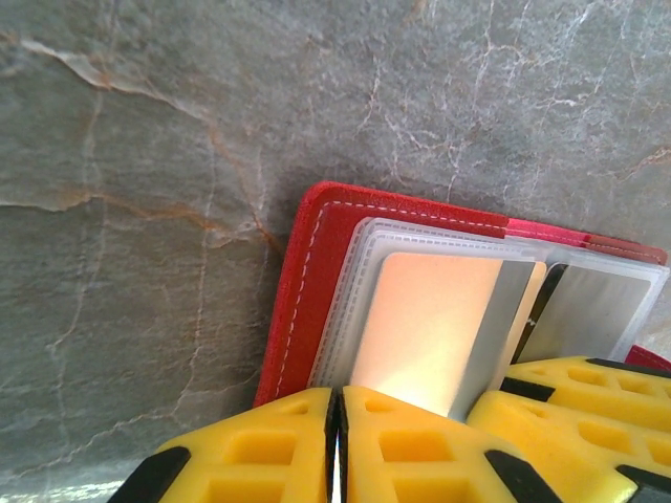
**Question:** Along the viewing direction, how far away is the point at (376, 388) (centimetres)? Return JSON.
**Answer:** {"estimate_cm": 9.6}

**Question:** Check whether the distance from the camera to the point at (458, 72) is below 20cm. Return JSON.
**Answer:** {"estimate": true}

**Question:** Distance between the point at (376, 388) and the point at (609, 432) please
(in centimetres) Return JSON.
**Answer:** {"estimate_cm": 5.6}

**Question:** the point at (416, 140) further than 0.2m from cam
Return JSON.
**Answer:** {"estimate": false}

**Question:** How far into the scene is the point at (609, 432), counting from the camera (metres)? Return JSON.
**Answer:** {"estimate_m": 0.097}

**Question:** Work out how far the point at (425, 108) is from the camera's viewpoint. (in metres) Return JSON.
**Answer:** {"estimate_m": 0.085}

